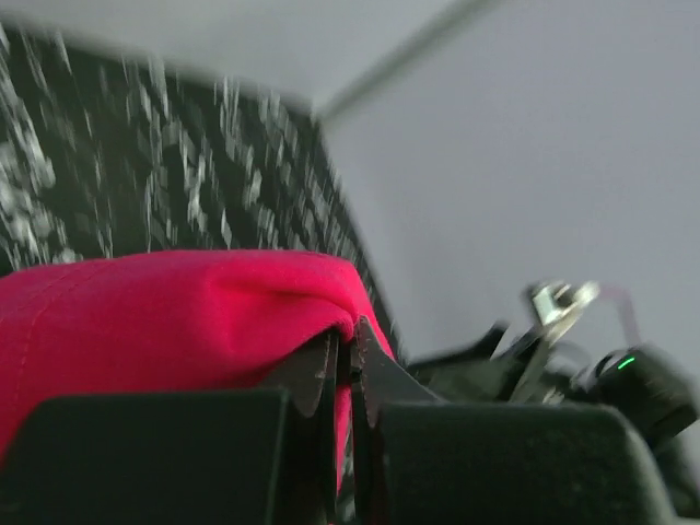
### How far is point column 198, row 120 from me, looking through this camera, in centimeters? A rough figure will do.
69

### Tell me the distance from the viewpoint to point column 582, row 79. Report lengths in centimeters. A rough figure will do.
72

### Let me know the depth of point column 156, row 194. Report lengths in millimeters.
578

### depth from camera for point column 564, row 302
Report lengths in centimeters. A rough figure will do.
42

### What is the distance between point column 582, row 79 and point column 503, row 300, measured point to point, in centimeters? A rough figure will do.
42

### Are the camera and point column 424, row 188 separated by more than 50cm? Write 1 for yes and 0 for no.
1

